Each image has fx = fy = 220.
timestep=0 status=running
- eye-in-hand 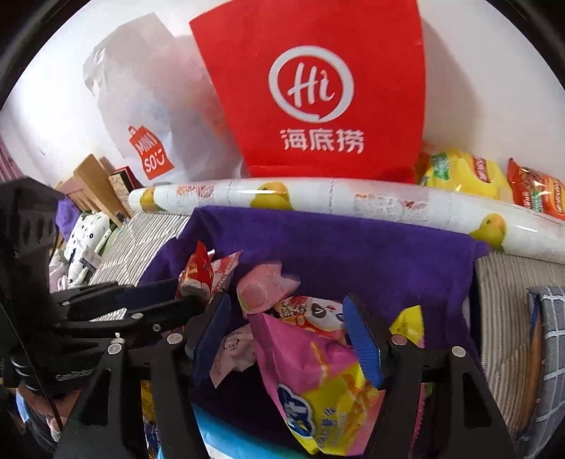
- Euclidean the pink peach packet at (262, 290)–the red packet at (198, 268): 53 mm
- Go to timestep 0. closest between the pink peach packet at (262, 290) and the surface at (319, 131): the pink peach packet at (262, 290)
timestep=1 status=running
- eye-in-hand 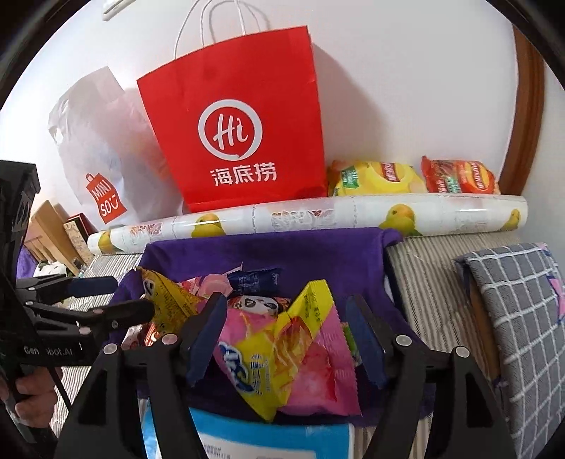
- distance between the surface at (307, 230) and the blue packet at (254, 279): 95 mm
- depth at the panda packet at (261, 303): 185 mm
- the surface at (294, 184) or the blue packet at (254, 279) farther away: the surface at (294, 184)
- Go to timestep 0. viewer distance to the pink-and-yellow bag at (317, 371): 83 mm
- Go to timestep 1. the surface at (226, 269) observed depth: 277 mm
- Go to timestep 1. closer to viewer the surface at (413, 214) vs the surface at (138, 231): the surface at (413, 214)
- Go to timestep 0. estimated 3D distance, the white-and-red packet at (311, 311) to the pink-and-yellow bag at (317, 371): 67 mm
